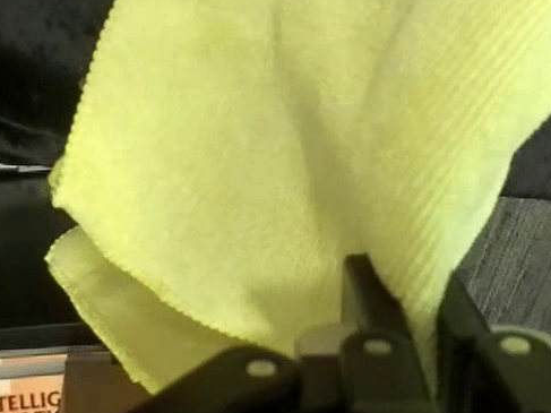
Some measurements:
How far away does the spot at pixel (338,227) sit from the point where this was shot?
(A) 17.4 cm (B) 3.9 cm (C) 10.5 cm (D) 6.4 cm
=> A
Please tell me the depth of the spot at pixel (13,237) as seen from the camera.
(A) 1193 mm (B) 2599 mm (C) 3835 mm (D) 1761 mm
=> A
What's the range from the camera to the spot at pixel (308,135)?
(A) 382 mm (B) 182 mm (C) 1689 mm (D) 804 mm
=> B
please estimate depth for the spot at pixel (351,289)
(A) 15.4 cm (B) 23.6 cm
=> A
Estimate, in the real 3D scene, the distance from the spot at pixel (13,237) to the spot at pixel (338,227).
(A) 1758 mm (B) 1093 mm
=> B
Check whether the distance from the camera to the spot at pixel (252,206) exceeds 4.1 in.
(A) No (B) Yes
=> B
